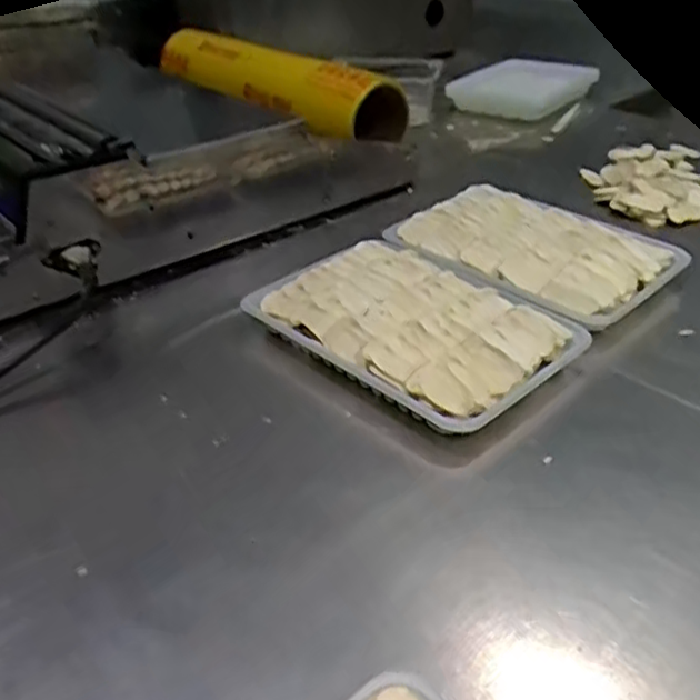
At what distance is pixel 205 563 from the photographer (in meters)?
0.40

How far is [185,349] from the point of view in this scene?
57.1cm

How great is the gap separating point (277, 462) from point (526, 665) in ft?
0.61

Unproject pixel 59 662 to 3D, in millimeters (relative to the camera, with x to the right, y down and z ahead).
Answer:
(-141, 151, 350)

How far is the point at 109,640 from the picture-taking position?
36.1 centimetres

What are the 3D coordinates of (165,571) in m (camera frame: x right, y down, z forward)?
(-0.101, 0.121, 0.394)

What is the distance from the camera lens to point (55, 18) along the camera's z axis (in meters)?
1.05

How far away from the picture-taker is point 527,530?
411mm

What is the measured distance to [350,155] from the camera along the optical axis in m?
0.76

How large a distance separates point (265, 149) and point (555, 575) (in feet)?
1.97

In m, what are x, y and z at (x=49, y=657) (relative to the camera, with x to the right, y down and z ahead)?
(-0.147, 0.150, 0.352)

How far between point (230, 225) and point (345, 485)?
0.44m

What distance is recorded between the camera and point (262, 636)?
14.41 inches

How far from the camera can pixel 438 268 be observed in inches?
23.94

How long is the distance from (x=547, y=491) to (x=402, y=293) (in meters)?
0.20

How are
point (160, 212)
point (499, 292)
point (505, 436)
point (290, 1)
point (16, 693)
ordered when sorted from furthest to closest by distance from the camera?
1. point (290, 1)
2. point (160, 212)
3. point (499, 292)
4. point (505, 436)
5. point (16, 693)

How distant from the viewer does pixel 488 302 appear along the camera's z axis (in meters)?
0.56

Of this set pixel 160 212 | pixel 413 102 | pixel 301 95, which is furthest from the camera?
pixel 413 102

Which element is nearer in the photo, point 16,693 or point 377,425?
point 16,693

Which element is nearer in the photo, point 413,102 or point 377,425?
point 377,425

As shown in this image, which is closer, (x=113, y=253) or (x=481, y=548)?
(x=481, y=548)

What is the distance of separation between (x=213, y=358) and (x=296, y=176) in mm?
347

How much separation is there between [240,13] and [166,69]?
0.23 m
